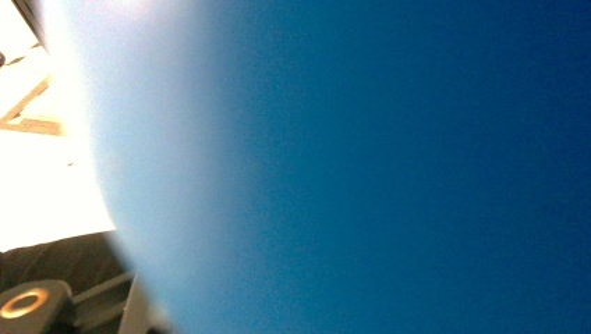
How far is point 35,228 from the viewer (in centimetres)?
105.4

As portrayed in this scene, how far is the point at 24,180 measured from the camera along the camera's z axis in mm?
1201

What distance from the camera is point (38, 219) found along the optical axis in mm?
1081

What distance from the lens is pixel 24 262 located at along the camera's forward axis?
371 millimetres

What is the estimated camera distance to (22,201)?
113.7 cm

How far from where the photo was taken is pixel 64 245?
0.398 meters

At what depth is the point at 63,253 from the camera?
15.05 inches

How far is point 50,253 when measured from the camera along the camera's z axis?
38.3 cm

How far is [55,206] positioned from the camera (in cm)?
112.0
